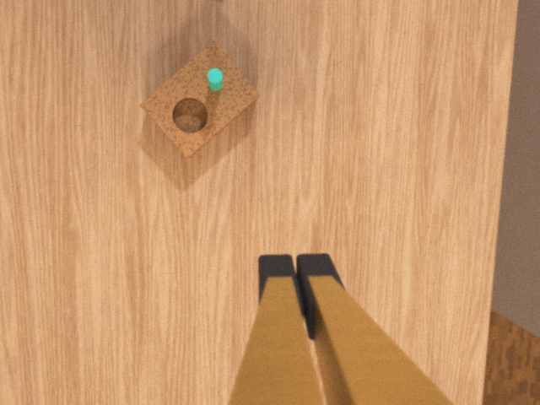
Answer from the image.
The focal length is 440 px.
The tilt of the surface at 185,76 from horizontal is 0 degrees.
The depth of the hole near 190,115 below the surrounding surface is 0.5 inches.
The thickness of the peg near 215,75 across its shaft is 0.3 inches.
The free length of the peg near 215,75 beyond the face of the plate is 1.4 inches.
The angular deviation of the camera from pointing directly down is 10 degrees.
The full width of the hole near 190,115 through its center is 0.9 inches.
